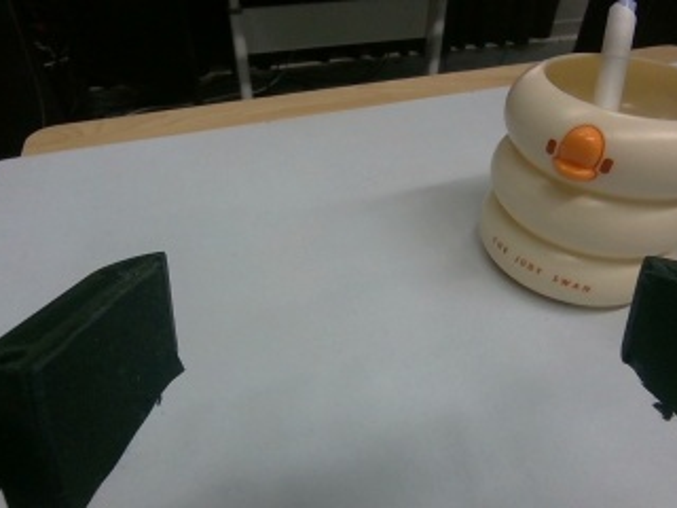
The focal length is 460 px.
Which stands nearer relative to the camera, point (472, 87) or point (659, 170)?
point (659, 170)

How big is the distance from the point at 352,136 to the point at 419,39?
1.79m

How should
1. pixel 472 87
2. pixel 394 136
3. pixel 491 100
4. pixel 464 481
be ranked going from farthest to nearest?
pixel 472 87 > pixel 491 100 > pixel 394 136 > pixel 464 481

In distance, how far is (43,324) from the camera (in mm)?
63

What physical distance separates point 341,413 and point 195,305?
0.310 feet

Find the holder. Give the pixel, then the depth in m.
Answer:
(612, 200), 0.186 m

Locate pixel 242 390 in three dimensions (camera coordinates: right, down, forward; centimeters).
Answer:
(-4.1, 5.8, 19.8)

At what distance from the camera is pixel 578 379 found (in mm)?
198

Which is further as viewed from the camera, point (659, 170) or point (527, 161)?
point (527, 161)

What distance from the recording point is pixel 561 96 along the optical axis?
18.7cm

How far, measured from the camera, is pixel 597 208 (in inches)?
7.45

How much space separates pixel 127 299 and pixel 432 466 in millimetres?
141

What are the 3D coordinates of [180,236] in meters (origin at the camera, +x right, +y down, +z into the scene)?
(-0.093, -0.011, 0.276)

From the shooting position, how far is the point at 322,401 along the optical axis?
0.19 metres

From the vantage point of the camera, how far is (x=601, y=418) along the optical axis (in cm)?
18.4

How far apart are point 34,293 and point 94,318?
0.706 ft

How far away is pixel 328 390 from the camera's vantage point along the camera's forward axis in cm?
19.7

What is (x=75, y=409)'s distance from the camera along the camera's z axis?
6.1 centimetres
